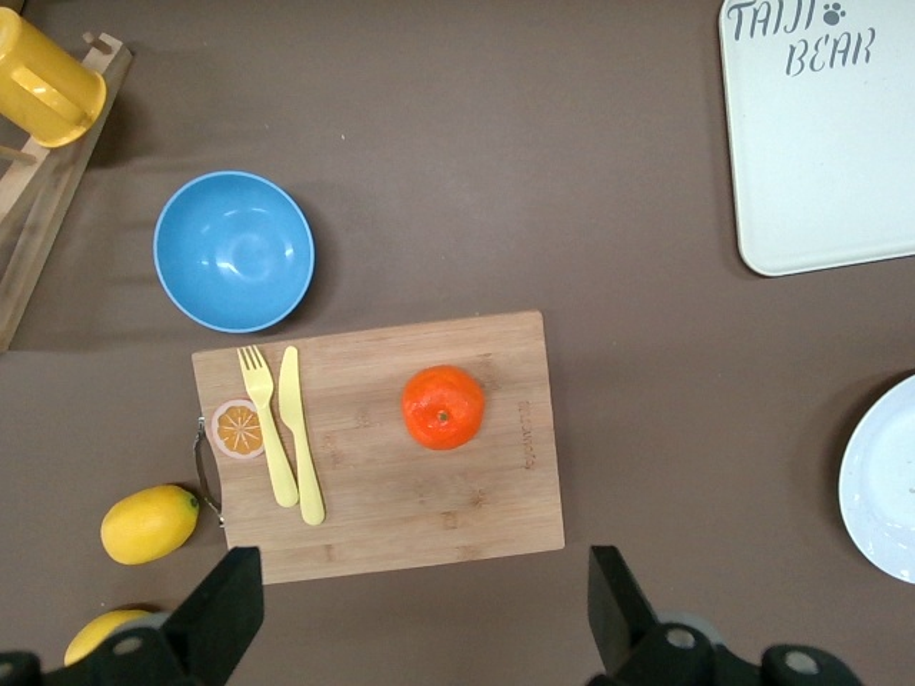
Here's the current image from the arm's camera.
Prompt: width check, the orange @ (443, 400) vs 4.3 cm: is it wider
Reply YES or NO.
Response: YES

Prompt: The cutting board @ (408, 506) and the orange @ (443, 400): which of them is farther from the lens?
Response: Measured from the camera, the farther of the cutting board @ (408, 506) and the orange @ (443, 400) is the cutting board.

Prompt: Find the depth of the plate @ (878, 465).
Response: The distance from the camera to the plate @ (878, 465) is 21.6 in.

